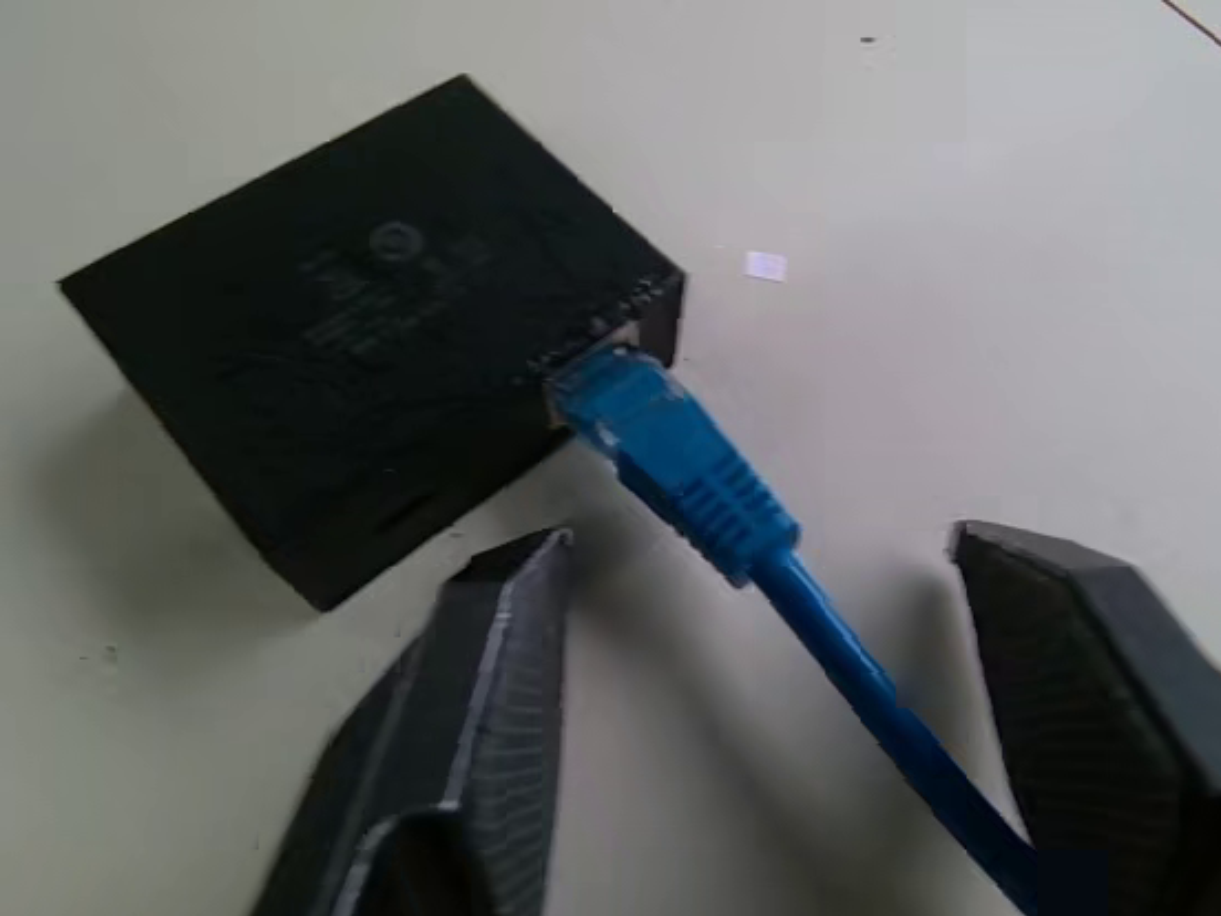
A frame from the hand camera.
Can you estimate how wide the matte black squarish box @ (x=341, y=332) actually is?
Maybe 5.8 cm.
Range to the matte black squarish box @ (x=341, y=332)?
About 10.0 cm.
